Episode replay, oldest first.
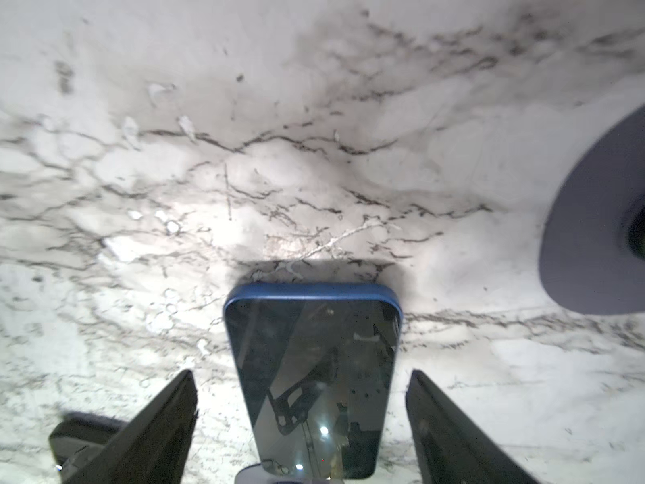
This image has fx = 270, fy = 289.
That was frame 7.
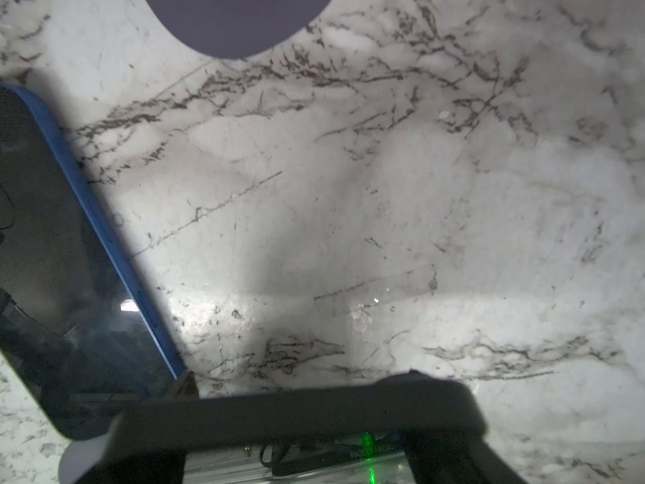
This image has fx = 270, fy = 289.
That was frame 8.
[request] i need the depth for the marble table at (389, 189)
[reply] About 0.122 m from the camera.
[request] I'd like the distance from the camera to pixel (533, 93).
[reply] I'd estimate 0.117 m.
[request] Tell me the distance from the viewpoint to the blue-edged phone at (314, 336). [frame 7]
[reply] 0.117 m.
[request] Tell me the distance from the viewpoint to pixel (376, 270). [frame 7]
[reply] That's 0.112 m.
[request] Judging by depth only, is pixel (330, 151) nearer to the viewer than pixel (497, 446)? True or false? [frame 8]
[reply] true
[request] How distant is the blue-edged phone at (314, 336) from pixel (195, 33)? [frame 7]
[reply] The distance is about 0.107 m.
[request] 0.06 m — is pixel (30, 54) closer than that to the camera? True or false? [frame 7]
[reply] false
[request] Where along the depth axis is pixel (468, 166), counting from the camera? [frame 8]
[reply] That's 0.122 m.
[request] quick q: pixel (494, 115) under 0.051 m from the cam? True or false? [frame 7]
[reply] false
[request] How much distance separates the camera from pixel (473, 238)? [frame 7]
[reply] It's roughly 0.106 m from the lens.
